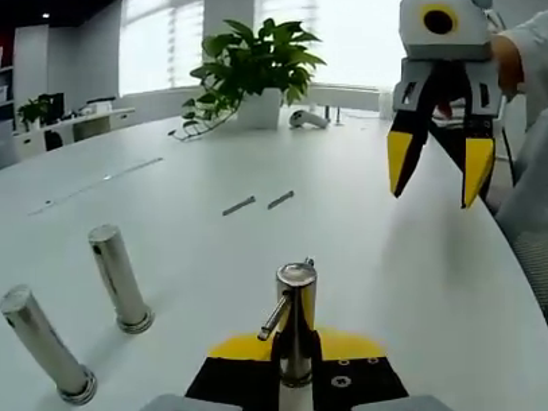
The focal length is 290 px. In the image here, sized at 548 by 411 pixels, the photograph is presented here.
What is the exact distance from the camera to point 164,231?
269 mm

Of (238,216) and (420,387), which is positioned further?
(238,216)

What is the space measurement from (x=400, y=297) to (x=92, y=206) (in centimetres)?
36.8

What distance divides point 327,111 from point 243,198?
86.9cm

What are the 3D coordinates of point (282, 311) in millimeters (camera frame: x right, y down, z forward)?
(3, 40, 103)

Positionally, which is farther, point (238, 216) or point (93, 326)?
point (238, 216)

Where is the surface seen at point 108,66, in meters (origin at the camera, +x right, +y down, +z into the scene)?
(-2.653, -2.178, 3.564)

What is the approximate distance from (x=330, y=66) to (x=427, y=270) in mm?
2483

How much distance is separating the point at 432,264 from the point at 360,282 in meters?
0.073

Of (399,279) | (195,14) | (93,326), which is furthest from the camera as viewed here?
(195,14)

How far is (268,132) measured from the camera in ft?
2.641

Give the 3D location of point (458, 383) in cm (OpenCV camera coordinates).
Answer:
(9.8, 9.7, 10.7)

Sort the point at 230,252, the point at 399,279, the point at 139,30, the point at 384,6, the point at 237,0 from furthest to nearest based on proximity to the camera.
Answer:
the point at 139,30 → the point at 237,0 → the point at 384,6 → the point at 230,252 → the point at 399,279

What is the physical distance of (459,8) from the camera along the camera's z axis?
0.138 m

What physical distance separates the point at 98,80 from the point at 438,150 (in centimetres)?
494.5

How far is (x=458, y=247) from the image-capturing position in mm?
233

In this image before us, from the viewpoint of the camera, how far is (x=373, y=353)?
8.3 centimetres

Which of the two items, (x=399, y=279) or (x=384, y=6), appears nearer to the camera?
(x=399, y=279)

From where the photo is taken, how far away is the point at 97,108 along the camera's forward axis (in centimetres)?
306.1

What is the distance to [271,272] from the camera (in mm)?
211

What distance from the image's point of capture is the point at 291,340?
0.352 ft

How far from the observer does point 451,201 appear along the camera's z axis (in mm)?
341

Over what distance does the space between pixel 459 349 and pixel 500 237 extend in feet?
0.624
